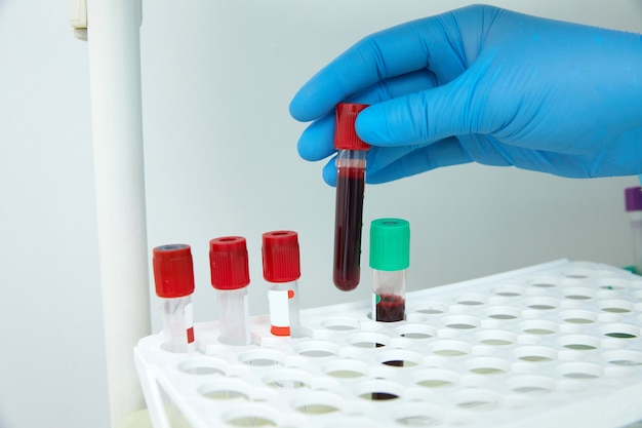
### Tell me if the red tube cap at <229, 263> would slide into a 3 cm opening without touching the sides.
yes

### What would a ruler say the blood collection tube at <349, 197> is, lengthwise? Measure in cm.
8.0

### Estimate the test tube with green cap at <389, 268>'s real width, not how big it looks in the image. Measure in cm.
1.5

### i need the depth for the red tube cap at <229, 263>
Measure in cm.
39.1

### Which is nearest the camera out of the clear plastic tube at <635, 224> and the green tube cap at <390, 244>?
green tube cap

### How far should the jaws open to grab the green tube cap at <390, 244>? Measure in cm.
1.7

